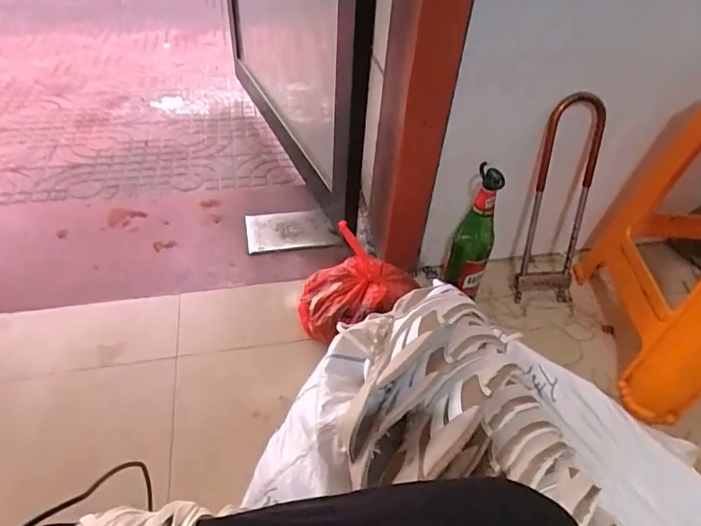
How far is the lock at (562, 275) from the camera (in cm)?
87.5
